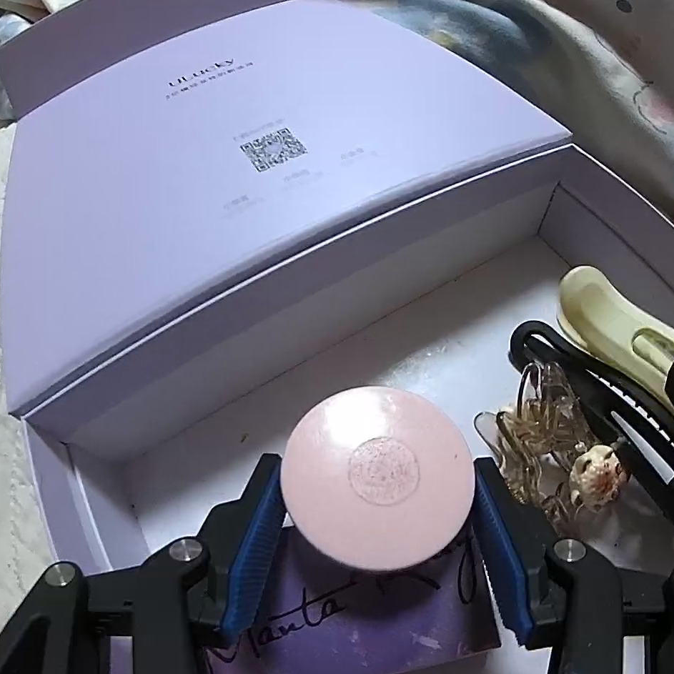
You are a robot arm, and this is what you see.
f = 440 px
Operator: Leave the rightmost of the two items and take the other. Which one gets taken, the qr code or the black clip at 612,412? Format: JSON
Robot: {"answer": "the qr code"}
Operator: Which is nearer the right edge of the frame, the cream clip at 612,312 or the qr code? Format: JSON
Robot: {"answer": "the cream clip"}
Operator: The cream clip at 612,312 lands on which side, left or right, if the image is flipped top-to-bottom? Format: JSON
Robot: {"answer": "right"}
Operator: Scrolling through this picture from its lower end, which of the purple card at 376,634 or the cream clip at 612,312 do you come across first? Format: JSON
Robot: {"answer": "the purple card"}
